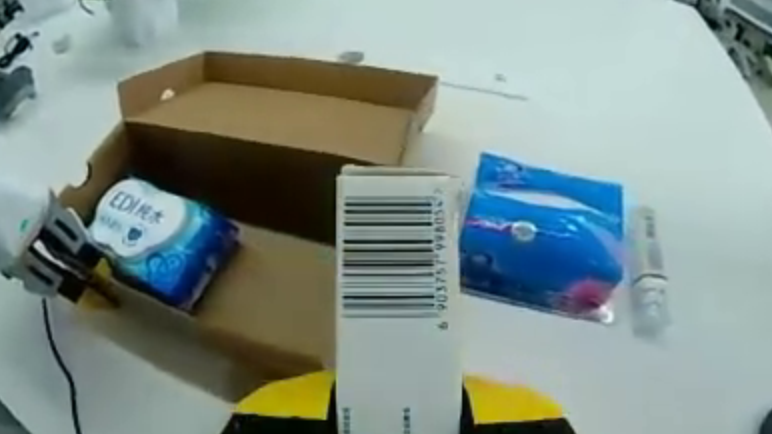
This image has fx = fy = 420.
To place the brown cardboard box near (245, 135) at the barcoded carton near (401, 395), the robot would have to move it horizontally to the right in the image.
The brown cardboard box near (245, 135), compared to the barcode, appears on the left side in the image.
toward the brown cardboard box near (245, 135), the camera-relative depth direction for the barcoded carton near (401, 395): farther
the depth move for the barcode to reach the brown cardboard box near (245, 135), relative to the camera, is farther
